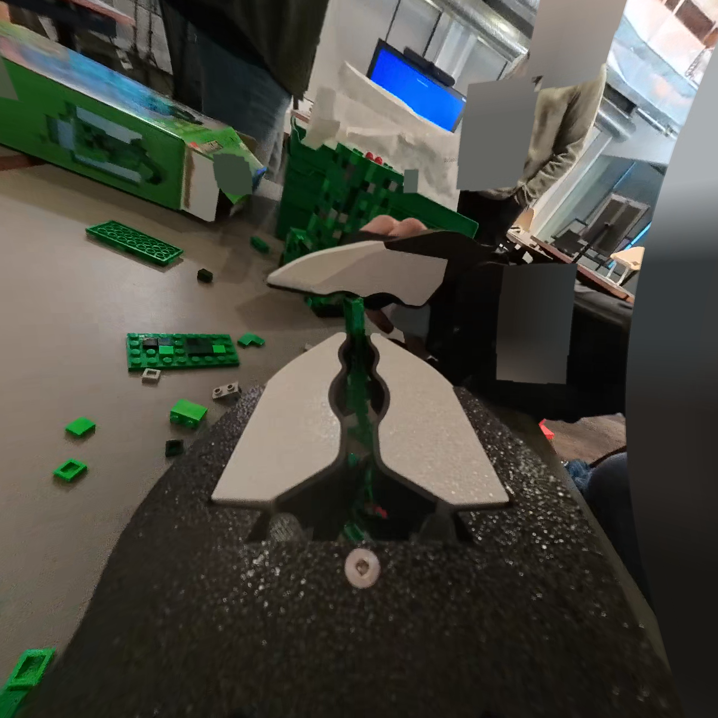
From where the picture was taken, the surface at x=538, y=537 is about 6 centimetres away.
The surface at x=571, y=106 appears at a camera distance of 132 centimetres.
Depth-wise, the surface at x=435, y=190 exceeds the surface at x=307, y=205 by 11 centimetres.
